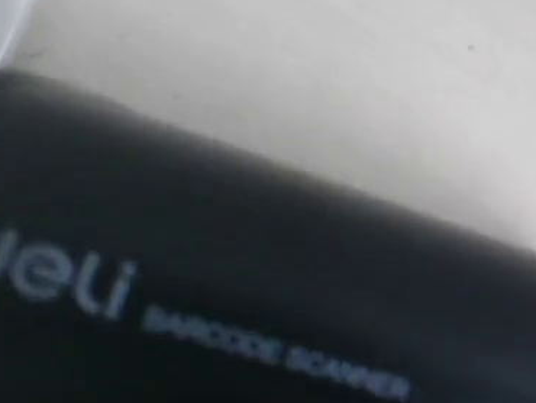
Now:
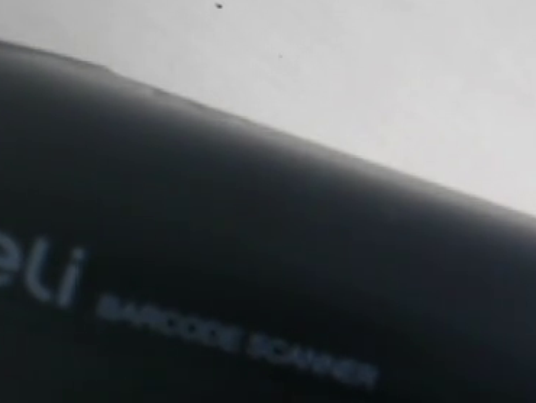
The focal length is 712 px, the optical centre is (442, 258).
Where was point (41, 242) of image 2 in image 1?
moved
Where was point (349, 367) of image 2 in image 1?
moved
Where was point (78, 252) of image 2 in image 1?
moved
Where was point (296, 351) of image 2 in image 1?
moved
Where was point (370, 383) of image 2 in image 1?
moved
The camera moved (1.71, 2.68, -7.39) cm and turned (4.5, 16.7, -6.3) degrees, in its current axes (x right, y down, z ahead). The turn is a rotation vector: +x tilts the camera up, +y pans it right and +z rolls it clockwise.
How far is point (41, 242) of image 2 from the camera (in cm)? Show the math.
In image 1: it moved, so can't triangulate
Estimated depth ≈ 5.6 cm
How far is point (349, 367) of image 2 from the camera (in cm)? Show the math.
In image 1: it moved, so can't triangulate
Estimated depth ≈ 6.1 cm
